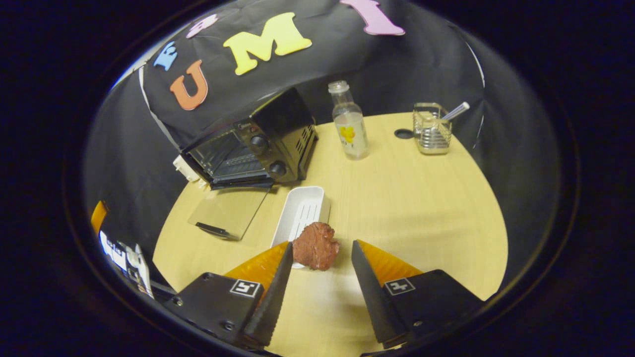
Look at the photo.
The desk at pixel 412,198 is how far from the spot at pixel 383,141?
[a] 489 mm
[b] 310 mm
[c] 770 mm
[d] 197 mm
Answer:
d
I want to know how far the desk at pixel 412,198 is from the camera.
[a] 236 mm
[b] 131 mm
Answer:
a
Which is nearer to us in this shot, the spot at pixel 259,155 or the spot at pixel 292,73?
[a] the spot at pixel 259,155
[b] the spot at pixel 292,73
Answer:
a
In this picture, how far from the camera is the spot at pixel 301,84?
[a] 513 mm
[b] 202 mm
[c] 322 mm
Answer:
a
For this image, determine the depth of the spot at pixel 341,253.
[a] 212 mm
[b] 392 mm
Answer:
a
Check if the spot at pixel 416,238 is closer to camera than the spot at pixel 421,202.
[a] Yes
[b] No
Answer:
a
